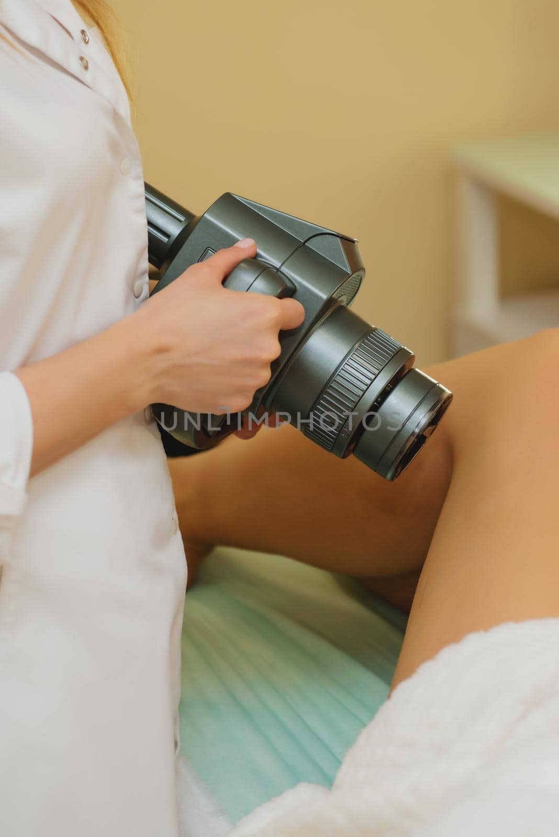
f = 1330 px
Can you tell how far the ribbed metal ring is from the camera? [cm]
97.5 cm

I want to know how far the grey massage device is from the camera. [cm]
98.5 cm

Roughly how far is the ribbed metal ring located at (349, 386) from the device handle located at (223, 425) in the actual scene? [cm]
11.3 cm

